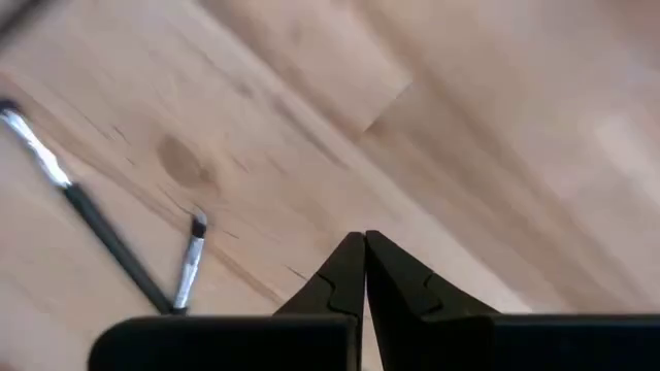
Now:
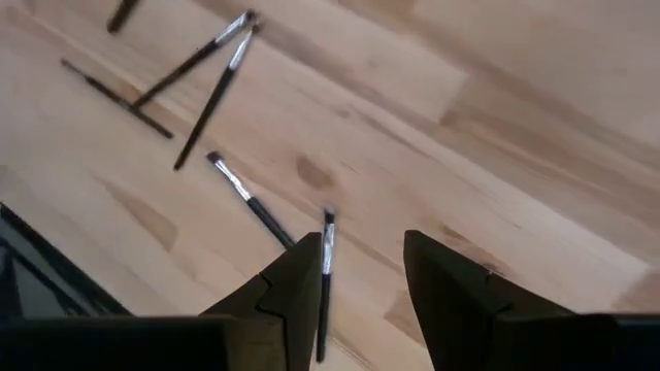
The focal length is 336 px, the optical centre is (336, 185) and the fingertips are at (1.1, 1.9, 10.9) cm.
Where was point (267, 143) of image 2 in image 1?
[116, 106]
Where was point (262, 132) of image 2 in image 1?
[109, 86]
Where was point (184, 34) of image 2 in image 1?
out of view
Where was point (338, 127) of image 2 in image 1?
[234, 106]
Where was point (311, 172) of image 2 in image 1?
[182, 161]
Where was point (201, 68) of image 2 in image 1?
out of view
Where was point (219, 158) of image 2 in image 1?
[15, 109]
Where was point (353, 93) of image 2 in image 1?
[262, 63]
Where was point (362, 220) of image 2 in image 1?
[245, 236]
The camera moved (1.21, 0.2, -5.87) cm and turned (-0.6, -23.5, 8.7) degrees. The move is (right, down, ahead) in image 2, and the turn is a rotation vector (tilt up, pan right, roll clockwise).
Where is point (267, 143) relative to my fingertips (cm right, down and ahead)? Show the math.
Match in image 1: (116, 106)
Lens distortion: small
With the camera's turn undone = (116, 106) rotated by (0.6, 23.5, -8.7) degrees = (270, 134)
Shift in y = 134 - 143 = -9 px, too small to triangulate
Depth ≈ 25.6 cm
Right of the camera = (x - centre x) × depth / focal length = (267 - 336) × 25.6 / 336 = -5.3 cm
Down from the camera = (y - centre y) × depth / focal length = (143 - 185) × 25.6 / 336 = -3.2 cm
From the fingertips = (right, down, depth) - fingertips = (-5.3, -3.2, 25.6) - (1.1, 1.9, 10.9) = (-6.4, -5.1, 14.7) cm
Would the fingertips close on that exact spot? no
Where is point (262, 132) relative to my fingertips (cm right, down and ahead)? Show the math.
Match in image 1: (109, 86)
Lens distortion: small
With the camera's turn undone = (109, 86) rotated by (0.6, 23.5, -8.7) degrees = (263, 119)
Shift in y = 119 - 132 = -13 px
Pixels from centre = 119 - 185 = -66 px
Depth = (focal length × move down - pixels from centre × move ahead) / shift = (336 × 0.2 - (-66) × (-5.87)) / (-13) = (67.2 - 387.42) / (-13) = -320.22 / (-13) = 24.6 cm
Right of the camera = (x - centre x) × depth / focal length = (262 - 336) × 24.6 / 336 = -5.4 cm
Down from the camera = (y - centre y) × depth / focal length = (132 - 185) × 24.6 / 336 = -3.9 cm
From the fingertips = (right, down, depth) - fingertips = (-5.4, -3.9, 24.6) - (1.1, 1.9, 10.9) = (-6.5, -5.8, 13.7) cm
Would the fingertips close on that exact spot? no
